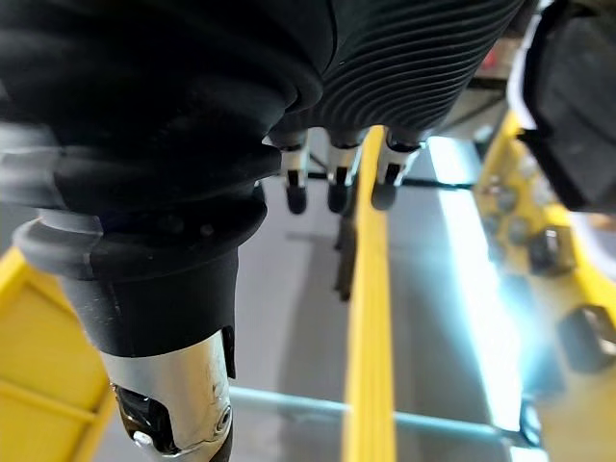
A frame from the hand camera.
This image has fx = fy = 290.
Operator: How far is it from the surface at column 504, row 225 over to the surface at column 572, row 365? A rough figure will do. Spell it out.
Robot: Sixteen inches.
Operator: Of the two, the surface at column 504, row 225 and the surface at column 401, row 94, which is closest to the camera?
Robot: The surface at column 401, row 94.
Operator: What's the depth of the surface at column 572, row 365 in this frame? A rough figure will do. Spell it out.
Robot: Twenty-three inches.
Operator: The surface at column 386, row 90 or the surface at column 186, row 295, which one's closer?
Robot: The surface at column 186, row 295.
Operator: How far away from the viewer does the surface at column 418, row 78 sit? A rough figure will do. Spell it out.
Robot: Three inches.
